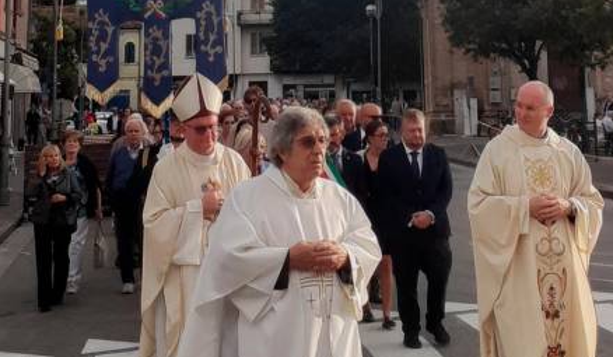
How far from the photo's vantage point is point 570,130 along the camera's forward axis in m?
34.6

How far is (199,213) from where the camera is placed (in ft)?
19.8

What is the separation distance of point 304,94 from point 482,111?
28.8m

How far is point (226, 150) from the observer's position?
625cm

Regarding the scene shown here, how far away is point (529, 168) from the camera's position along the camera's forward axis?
6.25 metres

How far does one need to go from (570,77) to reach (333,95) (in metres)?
27.2

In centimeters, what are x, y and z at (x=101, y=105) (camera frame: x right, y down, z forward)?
(-347, -123, 1794)

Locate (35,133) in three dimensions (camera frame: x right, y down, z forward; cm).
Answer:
(-833, -138, 3264)

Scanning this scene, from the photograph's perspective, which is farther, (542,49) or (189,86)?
(542,49)

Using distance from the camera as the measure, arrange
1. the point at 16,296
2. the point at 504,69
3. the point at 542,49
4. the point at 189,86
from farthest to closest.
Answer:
1. the point at 504,69
2. the point at 542,49
3. the point at 16,296
4. the point at 189,86

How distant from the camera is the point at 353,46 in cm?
7059

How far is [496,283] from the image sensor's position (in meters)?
6.11

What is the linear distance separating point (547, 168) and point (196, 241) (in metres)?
2.11

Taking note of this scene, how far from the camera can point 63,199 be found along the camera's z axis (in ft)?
37.8

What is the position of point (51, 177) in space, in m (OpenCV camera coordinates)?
(-2.81, -0.02, 11.67)

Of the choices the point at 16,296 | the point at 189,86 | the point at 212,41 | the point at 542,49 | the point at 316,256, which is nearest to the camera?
the point at 316,256

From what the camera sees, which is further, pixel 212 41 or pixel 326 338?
pixel 212 41

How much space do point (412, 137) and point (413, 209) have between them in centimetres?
66

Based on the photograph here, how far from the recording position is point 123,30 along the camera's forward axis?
17.7m

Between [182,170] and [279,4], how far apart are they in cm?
6835

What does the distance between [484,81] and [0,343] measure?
143 feet

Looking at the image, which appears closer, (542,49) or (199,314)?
(199,314)

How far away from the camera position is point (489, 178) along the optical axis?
6346 mm
